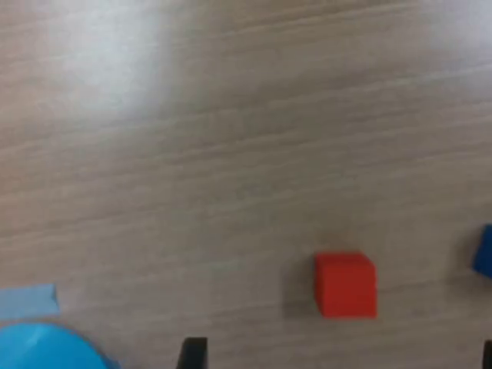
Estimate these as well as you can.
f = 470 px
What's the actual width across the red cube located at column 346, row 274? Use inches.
1.1 inches.
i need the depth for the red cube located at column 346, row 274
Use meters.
0.220 meters.
